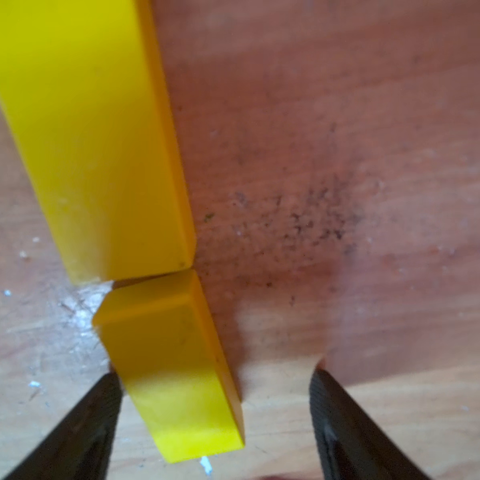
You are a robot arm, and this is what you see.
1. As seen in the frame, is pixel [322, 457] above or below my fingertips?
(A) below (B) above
(A)
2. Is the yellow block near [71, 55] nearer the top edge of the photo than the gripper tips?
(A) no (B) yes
(B)
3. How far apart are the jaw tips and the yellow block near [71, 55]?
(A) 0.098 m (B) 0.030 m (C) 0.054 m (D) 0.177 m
(A)
